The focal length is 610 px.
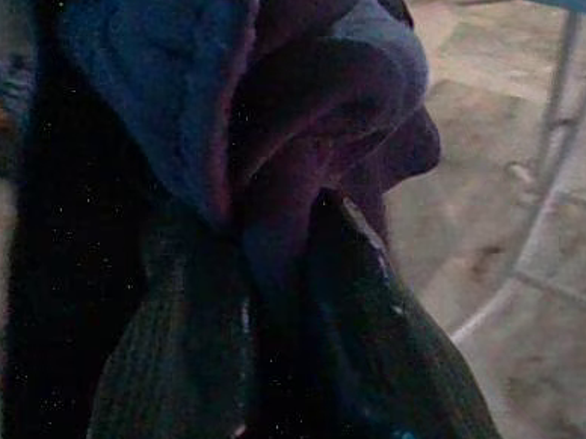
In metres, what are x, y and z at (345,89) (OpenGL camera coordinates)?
(0.006, 0.015, -0.072)

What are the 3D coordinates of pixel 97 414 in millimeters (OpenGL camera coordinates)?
(-19, -19, -60)

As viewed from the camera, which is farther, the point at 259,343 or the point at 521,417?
the point at 521,417

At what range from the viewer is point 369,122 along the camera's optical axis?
79mm

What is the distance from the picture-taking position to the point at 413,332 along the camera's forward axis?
64 mm

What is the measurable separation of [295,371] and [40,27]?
0.058m

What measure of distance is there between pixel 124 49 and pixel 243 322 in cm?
3.5

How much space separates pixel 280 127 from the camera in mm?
70

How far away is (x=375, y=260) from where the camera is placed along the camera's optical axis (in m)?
0.068

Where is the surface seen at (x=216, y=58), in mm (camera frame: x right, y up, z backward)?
(-8, 17, -63)

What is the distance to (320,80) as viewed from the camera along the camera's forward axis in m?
0.071

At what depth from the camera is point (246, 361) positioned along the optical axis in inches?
2.38

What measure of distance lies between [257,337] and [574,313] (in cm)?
112.7

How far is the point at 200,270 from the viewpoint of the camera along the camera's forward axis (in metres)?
0.065

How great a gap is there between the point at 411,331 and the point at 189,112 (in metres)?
0.032

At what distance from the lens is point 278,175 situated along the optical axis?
71 millimetres

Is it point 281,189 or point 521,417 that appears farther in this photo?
point 521,417

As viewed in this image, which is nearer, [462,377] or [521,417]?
[462,377]

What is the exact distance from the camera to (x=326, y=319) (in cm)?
6.4
